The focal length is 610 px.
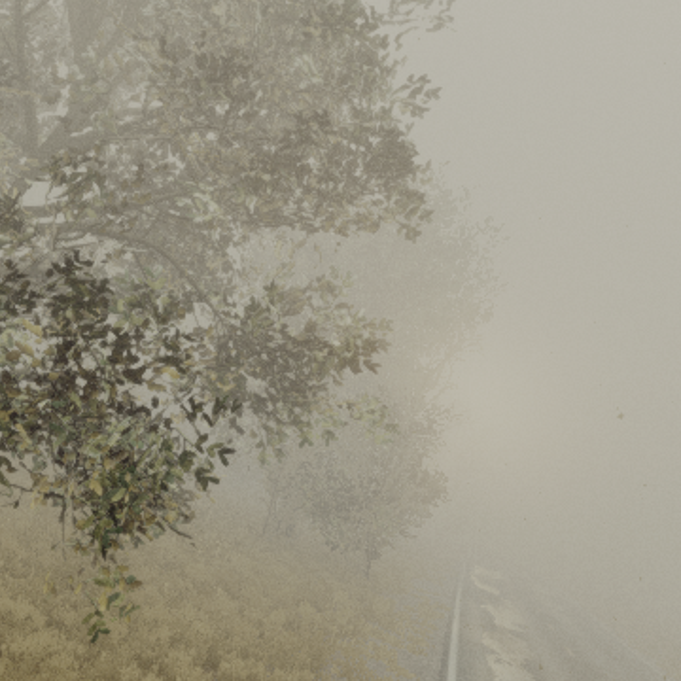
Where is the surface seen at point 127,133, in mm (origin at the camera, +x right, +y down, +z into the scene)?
(-4043, -3906, 10751)

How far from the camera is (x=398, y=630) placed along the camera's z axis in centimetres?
1736

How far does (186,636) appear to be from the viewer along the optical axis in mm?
10277

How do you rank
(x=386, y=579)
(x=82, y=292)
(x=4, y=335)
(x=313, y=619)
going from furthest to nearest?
(x=386, y=579) > (x=313, y=619) > (x=4, y=335) > (x=82, y=292)

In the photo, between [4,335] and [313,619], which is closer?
[4,335]

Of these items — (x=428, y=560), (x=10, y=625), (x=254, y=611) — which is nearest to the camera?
(x=10, y=625)

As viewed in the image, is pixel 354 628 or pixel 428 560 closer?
pixel 354 628

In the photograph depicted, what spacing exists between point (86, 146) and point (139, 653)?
341 inches

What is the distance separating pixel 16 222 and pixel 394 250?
815 inches

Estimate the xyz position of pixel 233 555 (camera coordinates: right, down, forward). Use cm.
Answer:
(-353, 677, 1899)

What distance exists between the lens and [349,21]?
810 cm

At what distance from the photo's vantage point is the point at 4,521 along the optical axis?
13.1m

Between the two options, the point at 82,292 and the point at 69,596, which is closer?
the point at 82,292

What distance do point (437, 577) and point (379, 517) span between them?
12.7 m

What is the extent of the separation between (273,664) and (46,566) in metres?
4.65

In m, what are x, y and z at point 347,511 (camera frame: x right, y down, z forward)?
(0.01, 6.37, 23.19)

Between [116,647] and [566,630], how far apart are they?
23786 mm

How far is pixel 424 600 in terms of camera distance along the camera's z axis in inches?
965

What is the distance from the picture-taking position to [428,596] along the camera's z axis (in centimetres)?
2585

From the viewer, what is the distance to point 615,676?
67.8 feet

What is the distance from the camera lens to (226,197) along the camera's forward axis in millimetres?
9962

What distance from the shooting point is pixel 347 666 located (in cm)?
1186
